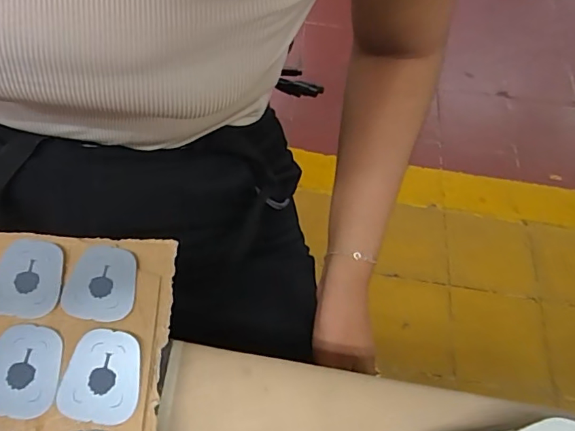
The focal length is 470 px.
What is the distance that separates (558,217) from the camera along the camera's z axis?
121.9 centimetres

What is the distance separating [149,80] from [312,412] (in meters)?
0.189

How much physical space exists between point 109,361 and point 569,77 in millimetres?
1624

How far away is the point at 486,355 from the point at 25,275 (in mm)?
1036

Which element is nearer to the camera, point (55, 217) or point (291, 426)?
point (291, 426)

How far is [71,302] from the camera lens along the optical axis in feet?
0.736

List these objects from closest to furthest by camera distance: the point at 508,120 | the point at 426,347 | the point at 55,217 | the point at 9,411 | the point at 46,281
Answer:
the point at 9,411
the point at 46,281
the point at 55,217
the point at 426,347
the point at 508,120

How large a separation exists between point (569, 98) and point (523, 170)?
1.018ft

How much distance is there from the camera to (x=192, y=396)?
241mm

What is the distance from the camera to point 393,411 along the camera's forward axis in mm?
247

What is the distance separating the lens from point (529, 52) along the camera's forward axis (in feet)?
5.402

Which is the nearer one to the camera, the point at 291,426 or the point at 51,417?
the point at 51,417

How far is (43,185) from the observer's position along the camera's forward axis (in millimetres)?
338

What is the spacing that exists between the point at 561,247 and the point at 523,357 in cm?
29.5

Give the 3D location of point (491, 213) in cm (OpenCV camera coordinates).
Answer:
(49.4, -1.0, 122.5)

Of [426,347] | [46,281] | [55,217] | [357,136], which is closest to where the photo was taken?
[46,281]

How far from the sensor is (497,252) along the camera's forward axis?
1.175 m

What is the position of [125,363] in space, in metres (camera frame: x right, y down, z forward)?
(-0.074, 0.067, 0.213)

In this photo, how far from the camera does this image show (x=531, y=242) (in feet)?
3.912

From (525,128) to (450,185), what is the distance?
32.9 cm

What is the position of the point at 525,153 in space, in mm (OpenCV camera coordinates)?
(618, -166, 1311)

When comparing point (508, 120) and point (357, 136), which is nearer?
point (357, 136)

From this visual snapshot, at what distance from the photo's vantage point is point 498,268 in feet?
3.760
